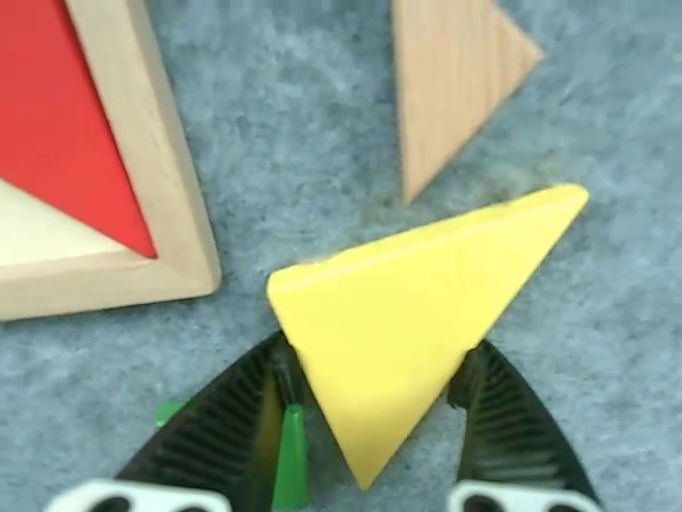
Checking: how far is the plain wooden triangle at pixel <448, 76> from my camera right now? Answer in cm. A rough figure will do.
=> 8cm
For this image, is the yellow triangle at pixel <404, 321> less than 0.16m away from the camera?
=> yes
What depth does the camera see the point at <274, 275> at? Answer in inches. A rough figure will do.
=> 4in
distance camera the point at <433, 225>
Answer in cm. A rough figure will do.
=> 10cm
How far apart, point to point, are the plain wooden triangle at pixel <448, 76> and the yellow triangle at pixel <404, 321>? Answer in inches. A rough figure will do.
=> 2in
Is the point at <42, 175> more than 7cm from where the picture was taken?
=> yes
